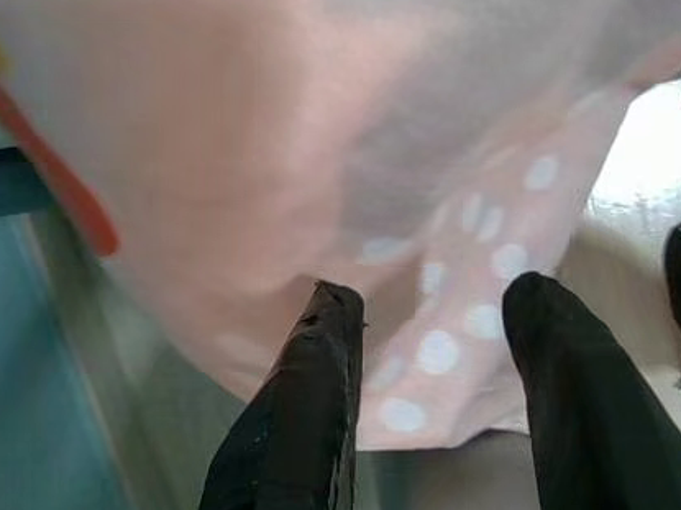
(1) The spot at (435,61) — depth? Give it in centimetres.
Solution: 9.7
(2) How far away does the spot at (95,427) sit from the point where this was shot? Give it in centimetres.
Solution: 65.8
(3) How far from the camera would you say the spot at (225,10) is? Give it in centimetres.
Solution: 8.9
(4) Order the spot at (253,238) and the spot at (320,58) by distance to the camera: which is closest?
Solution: spot at (320,58)
